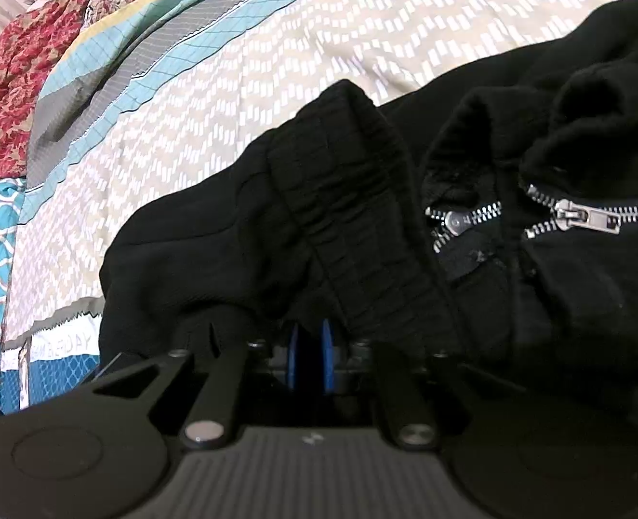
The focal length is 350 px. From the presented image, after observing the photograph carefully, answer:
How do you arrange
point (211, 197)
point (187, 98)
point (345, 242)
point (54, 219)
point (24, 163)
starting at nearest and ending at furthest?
point (345, 242) → point (211, 197) → point (187, 98) → point (54, 219) → point (24, 163)

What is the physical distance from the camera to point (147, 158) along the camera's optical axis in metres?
0.335

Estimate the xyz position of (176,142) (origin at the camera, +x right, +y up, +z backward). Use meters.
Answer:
(-0.139, 0.114, -0.318)

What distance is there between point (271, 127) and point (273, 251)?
0.475ft

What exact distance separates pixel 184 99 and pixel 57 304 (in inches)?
11.47

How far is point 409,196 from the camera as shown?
0.410 feet

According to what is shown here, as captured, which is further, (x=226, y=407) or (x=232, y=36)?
(x=232, y=36)

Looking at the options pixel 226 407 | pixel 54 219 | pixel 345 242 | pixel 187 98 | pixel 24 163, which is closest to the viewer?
pixel 226 407

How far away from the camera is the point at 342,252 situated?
131 mm

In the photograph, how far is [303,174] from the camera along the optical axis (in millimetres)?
130

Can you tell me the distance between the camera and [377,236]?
0.126m

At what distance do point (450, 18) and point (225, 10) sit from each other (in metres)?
0.340

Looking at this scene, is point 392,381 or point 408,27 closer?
point 392,381

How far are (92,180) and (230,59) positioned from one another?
0.814 feet

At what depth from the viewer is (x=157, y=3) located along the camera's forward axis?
1.446 feet

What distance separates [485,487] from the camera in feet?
0.141

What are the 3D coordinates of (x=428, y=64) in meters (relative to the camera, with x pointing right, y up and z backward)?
(0.064, 0.110, -0.177)

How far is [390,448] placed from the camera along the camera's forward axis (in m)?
0.055

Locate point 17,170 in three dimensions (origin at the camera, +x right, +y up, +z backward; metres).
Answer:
(-0.760, 0.212, -0.643)

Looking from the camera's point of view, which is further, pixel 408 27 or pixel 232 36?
pixel 232 36

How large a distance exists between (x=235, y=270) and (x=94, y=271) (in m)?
0.259

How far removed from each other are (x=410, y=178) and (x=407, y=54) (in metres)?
0.119

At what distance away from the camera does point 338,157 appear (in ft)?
0.415
